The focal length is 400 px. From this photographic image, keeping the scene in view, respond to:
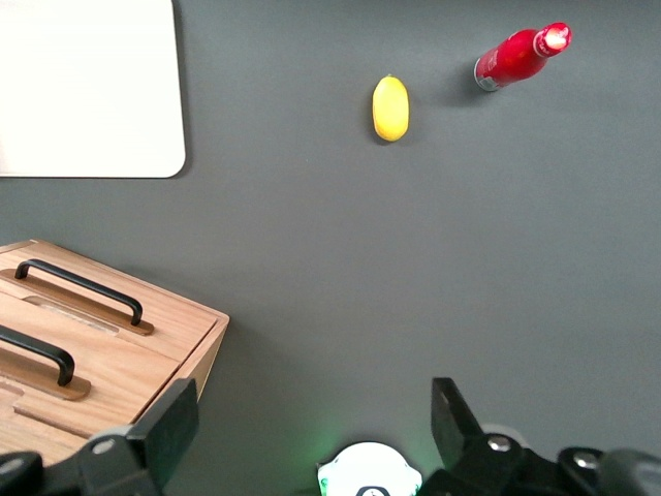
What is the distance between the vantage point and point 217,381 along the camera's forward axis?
67.6cm

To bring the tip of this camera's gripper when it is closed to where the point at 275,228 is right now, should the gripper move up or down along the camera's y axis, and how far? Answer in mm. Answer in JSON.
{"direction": "up", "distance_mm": 83}

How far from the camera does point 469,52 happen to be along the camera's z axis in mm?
541

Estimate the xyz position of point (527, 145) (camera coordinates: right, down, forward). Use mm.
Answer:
(277, -149, 570)

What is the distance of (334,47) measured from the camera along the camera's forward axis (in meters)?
0.54

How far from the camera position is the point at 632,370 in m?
0.66

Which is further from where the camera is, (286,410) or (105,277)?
(286,410)

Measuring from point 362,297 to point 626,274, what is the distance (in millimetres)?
414

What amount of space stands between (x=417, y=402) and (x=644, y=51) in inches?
24.31

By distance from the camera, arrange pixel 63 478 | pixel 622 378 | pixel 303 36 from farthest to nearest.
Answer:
pixel 622 378 → pixel 303 36 → pixel 63 478

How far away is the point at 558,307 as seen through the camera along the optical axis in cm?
63.0

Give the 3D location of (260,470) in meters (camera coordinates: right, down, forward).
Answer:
(-0.136, 0.405, 0.721)

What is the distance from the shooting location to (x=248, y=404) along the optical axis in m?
0.69

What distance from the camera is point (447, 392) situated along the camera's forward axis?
122mm

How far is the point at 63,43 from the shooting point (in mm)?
547

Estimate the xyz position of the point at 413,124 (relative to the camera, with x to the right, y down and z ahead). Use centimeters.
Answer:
(11.2, -17.7, 56.6)

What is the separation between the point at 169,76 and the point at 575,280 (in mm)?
678

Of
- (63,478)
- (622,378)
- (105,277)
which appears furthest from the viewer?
(622,378)

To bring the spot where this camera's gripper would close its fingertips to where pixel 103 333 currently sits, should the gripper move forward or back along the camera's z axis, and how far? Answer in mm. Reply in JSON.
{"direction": "forward", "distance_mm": 331}

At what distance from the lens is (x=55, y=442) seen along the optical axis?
0.34m

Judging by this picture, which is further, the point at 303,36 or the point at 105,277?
the point at 105,277

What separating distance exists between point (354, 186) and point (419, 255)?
0.15m

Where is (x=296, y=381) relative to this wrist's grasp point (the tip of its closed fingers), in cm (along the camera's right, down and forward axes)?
(-5.5, 17.2, 51.8)

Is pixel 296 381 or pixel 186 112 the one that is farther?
pixel 296 381

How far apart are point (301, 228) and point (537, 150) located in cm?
36.4

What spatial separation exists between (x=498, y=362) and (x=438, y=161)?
1.135ft

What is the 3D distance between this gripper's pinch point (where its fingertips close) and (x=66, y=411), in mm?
342
